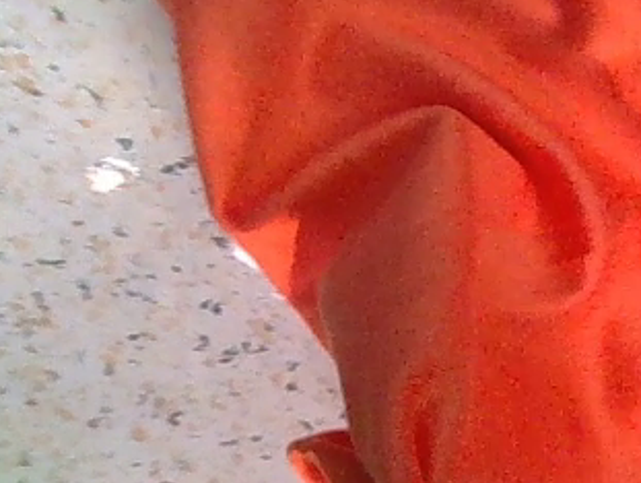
Q: For this image, determine the depth of the point at x=266, y=391. Reply in plain English.
A: The point at x=266, y=391 has a depth from the camera of 16.3 centimeters.
Q: camera to the point at x=285, y=479 distance pls
Reply in plain English.
A: The point at x=285, y=479 lies at roughly 17.0 centimeters from the camera.
Q: The point at x=526, y=273 — depth? Reply in plain English.
A: The range from the camera to the point at x=526, y=273 is 13.5 centimeters.
Q: What's the z-distance of the point at x=235, y=343 from the camera? Reply in plain English.
A: The photo places the point at x=235, y=343 at a depth of 16.0 centimeters.
Q: distance camera the point at x=9, y=451
Reply in plain English.
A: The depth at the point at x=9, y=451 is 17.7 centimeters.
Q: I want to know how far the point at x=203, y=477 is from the camera. Reply in plain English.
A: From the lens, the point at x=203, y=477 is about 17.3 centimeters away.
